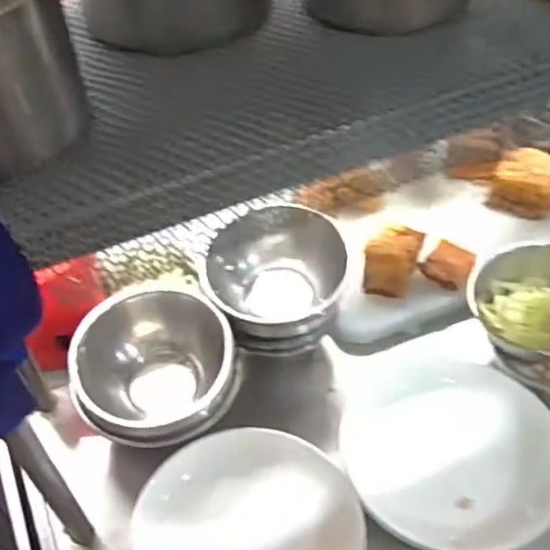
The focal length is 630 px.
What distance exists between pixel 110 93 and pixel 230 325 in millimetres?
327

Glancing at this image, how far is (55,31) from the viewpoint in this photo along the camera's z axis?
372mm

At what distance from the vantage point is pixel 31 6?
35.1 centimetres

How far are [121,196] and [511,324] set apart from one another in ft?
1.596

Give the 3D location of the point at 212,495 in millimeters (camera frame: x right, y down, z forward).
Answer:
(-66, 233, 629)

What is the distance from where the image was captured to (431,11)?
0.475 meters

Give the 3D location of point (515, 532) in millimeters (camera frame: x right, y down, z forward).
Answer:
(236, 257, 602)

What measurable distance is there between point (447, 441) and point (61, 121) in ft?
1.728

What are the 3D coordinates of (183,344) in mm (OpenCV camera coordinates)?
(-103, 83, 697)

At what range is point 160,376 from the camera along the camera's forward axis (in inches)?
28.93

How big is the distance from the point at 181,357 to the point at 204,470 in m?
0.145

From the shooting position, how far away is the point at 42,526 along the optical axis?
64.3 cm

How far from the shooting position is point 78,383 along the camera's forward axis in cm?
65.9

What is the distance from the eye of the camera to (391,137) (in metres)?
0.417

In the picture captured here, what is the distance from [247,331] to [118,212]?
373 millimetres

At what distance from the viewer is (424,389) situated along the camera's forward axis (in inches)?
29.05

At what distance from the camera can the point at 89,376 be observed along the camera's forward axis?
2.200 feet
